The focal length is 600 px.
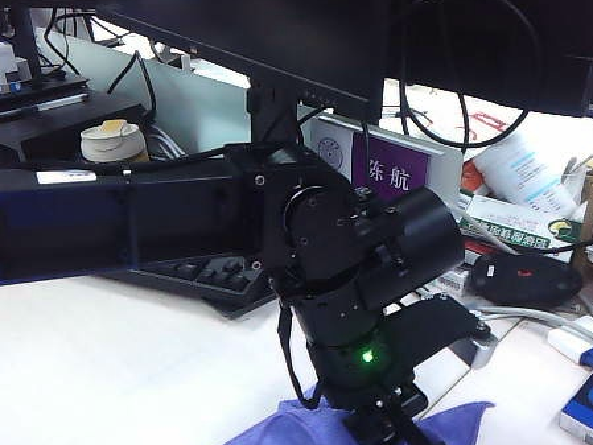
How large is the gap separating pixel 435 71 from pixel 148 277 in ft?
1.357

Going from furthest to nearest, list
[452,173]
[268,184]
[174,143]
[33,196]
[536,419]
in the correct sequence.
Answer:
1. [174,143]
2. [452,173]
3. [536,419]
4. [268,184]
5. [33,196]

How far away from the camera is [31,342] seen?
0.636 meters

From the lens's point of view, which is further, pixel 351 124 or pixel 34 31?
pixel 34 31

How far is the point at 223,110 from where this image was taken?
3.009 feet

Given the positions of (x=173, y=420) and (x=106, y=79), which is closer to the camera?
(x=173, y=420)

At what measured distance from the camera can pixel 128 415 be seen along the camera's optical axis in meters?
0.541

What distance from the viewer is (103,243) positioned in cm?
30.5

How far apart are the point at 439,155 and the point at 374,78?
0.218 m

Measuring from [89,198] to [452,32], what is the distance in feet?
1.676

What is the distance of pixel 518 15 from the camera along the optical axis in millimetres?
616

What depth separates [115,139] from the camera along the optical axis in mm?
807

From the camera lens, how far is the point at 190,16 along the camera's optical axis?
0.666m

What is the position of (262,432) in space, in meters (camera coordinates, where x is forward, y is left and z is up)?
(0.489, 0.028, -0.173)

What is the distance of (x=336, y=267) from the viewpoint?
1.154ft

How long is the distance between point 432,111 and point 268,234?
589 mm

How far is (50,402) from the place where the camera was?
0.559 m

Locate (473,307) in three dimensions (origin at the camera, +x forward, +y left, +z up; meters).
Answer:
(0.651, -0.194, -0.093)

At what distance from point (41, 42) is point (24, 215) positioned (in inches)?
35.83

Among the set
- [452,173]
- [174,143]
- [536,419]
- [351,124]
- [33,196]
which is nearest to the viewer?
[33,196]

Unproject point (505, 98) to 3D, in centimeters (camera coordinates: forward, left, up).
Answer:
(67.6, -23.5, 13.9)

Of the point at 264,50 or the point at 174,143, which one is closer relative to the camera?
the point at 264,50

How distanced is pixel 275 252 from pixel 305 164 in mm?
53
